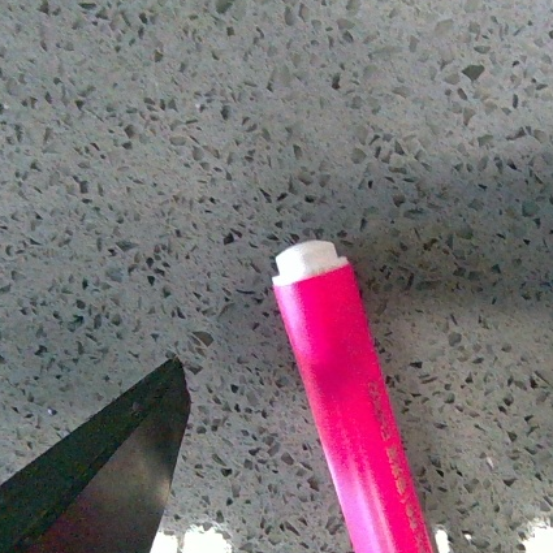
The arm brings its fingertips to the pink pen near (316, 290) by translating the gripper 1 cm to the left, 2 cm up and 0 cm forward.
